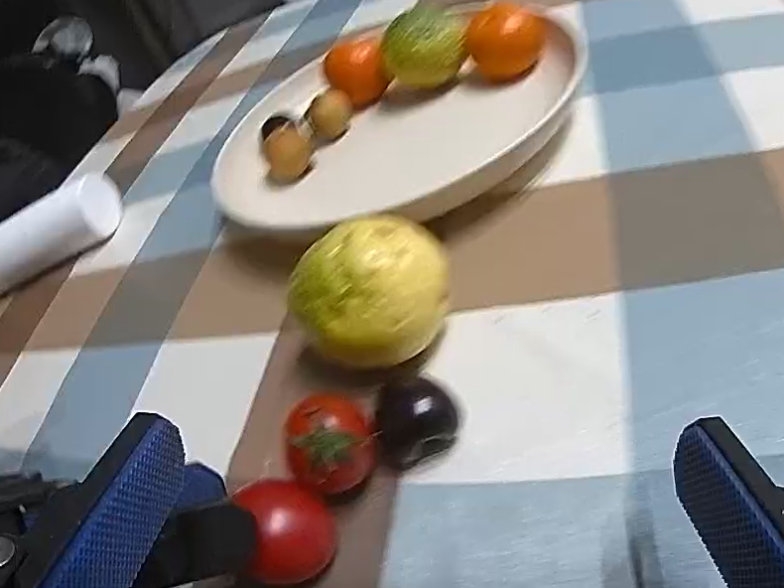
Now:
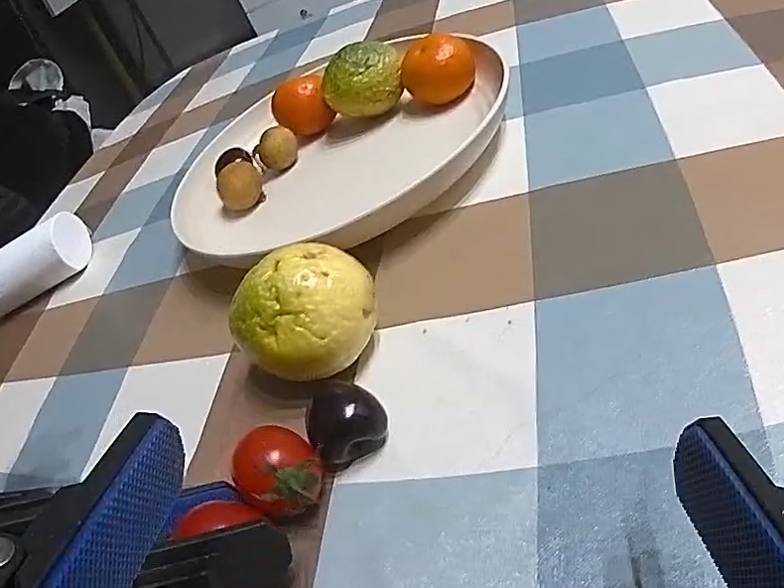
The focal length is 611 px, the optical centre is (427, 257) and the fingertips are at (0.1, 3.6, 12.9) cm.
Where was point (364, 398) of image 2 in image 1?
[439, 392]
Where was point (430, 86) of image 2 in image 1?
[495, 59]
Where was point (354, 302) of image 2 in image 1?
[433, 285]
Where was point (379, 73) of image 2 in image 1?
[441, 42]
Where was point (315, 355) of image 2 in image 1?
[385, 340]
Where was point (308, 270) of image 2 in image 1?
[381, 248]
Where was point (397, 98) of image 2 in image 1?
[456, 70]
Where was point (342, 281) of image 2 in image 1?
[421, 261]
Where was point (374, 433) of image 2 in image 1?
[450, 430]
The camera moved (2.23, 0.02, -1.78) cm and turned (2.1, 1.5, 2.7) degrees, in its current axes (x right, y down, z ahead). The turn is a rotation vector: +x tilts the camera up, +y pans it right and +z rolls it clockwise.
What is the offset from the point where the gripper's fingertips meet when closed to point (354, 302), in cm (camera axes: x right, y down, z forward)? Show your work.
Match in image 1: (433, 285)
Lens distortion: small
Without the rotation = (433, 285) rotated by (-2.1, -1.5, -2.7) degrees = (419, 308)
Shift in x = 419 - 354 = 65 px
Pixels from centre = 419 - 427 = -8 px
Depth = (focal length * move right - pixels from centre * move ahead) / shift = (611 * 2.23 - (-8) * (-1.78)) / 65 = (1362.53 - 14.24) / 65 = 1348.29 / 65 = 20.7 cm
Right of the camera = (x - centre x) * depth / focal length = (354 - 427) * 20.7 / 611 = -2.5 cm
Down from the camera = (y - centre y) * depth / focal length = (302 - 257) * 20.7 / 611 = 1.5 cm
From the fingertips = (right, down, depth) - fingertips = (-2.5, 1.5, 20.7) - (0.1, 3.6, 12.9) = (-2.6, -2.1, 7.8) cm
Between the fingers? no
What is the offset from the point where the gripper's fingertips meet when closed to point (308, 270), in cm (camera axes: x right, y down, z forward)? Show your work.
Match in image 1: (381, 248)
Lens distortion: small
Without the rotation = (381, 248) rotated by (-2.1, -1.5, -2.7) degrees = (365, 273)
Shift in x = 365 - 308 = 57 px
Pixels from centre = 365 - 427 = -62 px
Depth = (focal length * move right - pixels from centre * move ahead) / shift = (611 * 2.23 - (-62) * (-1.78)) / 57 = (1362.53 - 110.36) / 57 = 1252.17 / 57 = 22.0 cm
Right of the camera = (x - centre x) * depth / focal length = (308 - 427) * 22.0 / 611 = -4.3 cm
Down from the camera = (y - centre y) * depth / focal length = (270 - 257) * 22.0 / 611 = 0.5 cm
From the fingertips = (right, down, depth) - fingertips = (-4.3, 0.5, 22.0) - (0.1, 3.6, 12.9) = (-4.4, -3.1, 9.1) cm
Between the fingers? no
